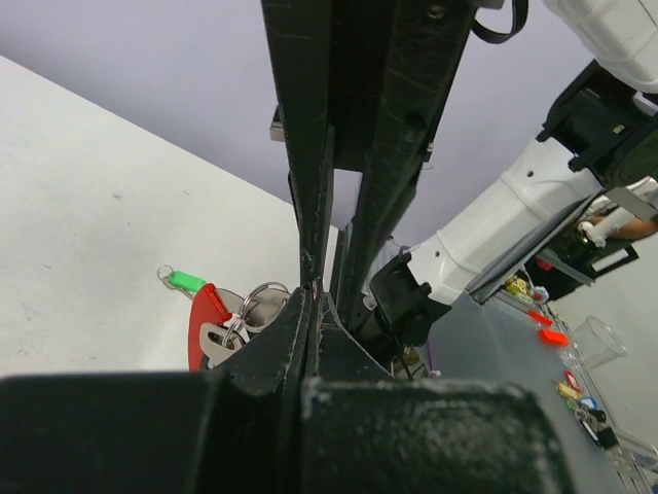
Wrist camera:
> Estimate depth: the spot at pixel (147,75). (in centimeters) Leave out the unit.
66.0
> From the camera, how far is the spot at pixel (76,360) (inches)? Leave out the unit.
14.2
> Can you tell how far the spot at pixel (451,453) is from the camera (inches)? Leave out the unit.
1.2
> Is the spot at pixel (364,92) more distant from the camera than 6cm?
Yes.
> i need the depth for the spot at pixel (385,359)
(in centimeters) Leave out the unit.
52.3
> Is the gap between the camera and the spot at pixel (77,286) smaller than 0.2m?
No.
